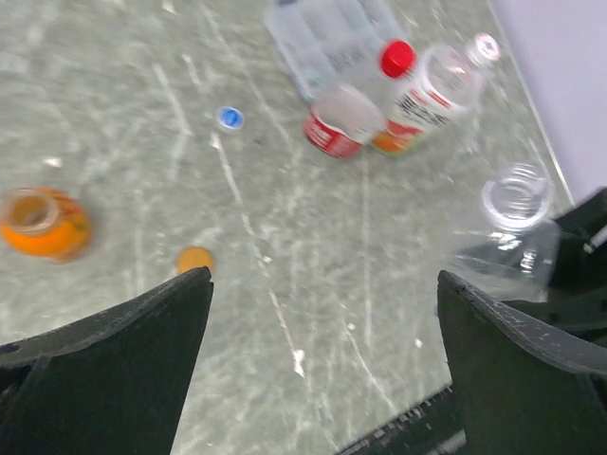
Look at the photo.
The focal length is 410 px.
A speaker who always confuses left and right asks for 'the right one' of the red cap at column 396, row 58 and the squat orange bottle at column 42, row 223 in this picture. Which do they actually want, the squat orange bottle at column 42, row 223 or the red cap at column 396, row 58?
the squat orange bottle
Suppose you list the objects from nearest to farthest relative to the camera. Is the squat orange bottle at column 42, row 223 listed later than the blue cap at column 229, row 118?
no
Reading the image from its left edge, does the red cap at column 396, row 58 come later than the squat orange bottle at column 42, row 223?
yes
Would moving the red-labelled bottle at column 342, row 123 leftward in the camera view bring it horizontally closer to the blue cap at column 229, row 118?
yes
